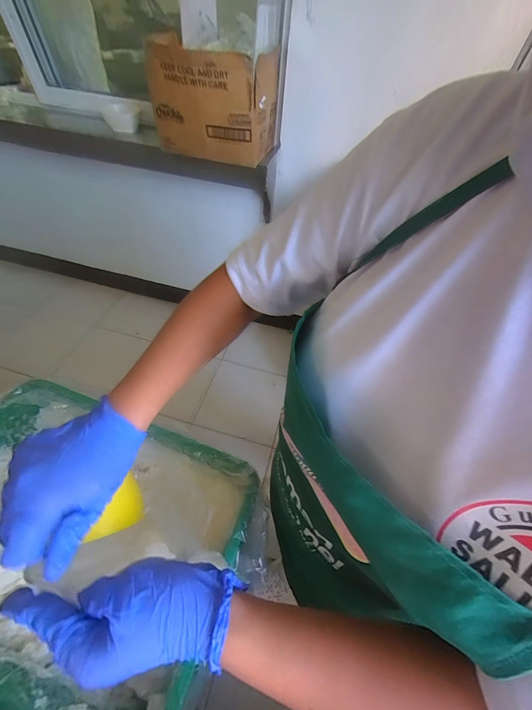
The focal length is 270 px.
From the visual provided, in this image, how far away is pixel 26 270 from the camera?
193.4cm

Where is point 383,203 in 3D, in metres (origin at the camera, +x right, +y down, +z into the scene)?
(0.081, -0.104, 0.188)

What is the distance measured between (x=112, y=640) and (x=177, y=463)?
0.38m

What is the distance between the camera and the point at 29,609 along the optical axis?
18.9 cm

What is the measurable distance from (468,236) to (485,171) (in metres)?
0.04

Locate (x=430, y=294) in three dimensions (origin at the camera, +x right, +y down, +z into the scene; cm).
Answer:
(9.8, -3.6, 16.1)

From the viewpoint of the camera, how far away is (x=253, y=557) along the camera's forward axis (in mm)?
452

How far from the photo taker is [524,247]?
13.3cm

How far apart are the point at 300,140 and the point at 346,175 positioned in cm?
109.0

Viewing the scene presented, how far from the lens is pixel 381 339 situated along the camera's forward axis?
181 mm

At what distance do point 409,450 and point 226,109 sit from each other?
3.333 ft

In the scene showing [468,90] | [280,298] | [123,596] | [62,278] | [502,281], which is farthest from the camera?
[62,278]

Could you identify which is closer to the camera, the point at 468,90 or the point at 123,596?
the point at 468,90

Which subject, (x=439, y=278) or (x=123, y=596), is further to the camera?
(x=123, y=596)

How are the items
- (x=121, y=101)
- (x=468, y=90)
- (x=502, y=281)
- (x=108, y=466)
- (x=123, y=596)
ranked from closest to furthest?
(x=502, y=281)
(x=468, y=90)
(x=123, y=596)
(x=108, y=466)
(x=121, y=101)

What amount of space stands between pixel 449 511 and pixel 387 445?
44mm

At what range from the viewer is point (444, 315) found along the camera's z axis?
0.16m

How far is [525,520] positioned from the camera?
0.13 m

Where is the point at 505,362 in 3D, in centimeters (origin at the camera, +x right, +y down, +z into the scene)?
(11.8, 0.4, 13.4)

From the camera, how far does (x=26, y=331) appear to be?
4.890ft

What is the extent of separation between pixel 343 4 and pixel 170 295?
1369 millimetres

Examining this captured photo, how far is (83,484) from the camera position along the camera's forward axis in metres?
0.21

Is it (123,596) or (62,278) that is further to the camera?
(62,278)
